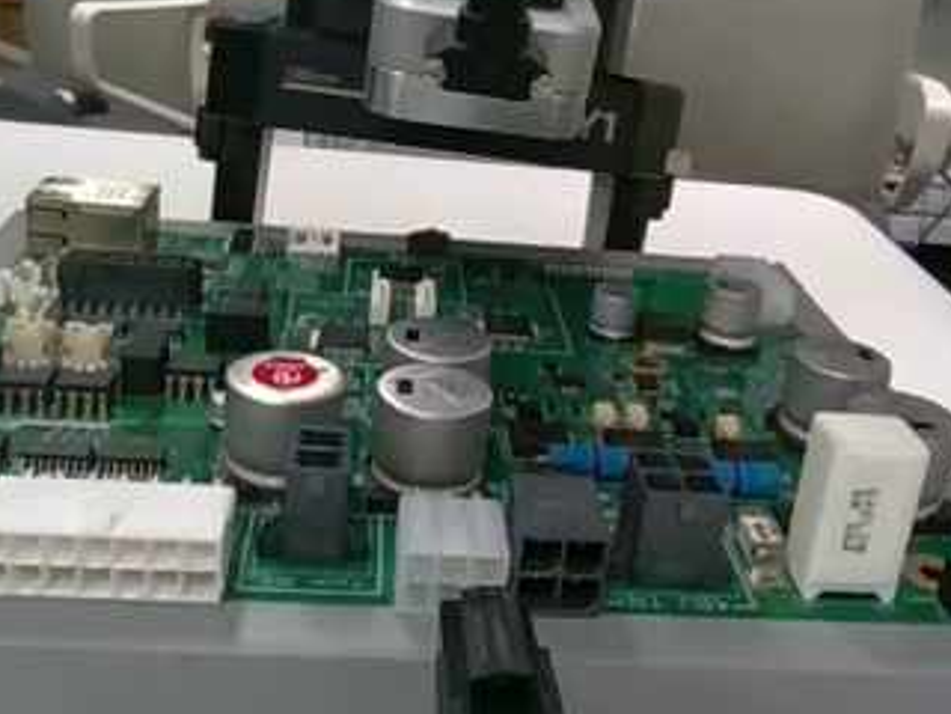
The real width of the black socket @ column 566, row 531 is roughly 13 millimeters.
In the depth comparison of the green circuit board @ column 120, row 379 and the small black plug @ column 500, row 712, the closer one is the small black plug.
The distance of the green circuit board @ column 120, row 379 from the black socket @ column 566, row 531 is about 93 millimeters.
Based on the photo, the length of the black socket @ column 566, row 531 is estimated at 20 millimeters.
